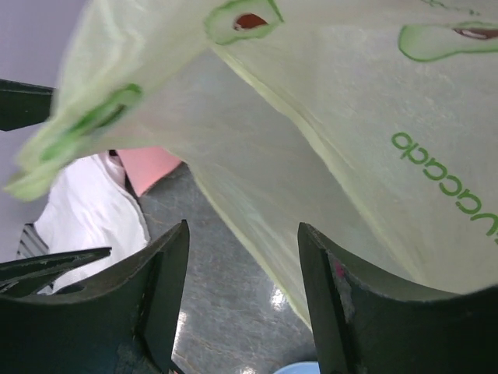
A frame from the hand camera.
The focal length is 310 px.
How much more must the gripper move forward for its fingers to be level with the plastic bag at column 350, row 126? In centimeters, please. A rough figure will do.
5 cm

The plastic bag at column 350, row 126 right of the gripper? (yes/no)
Yes

